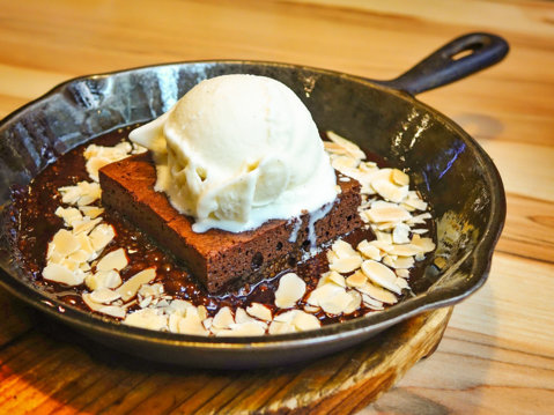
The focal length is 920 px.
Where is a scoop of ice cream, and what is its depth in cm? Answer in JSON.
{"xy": [238, 155], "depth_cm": 35.0}
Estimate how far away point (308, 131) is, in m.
0.364
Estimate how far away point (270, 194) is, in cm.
35.3
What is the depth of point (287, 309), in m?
0.339
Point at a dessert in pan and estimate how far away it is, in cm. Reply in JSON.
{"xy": [226, 220], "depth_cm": 35.0}
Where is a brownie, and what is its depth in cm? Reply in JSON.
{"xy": [215, 243], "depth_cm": 34.4}
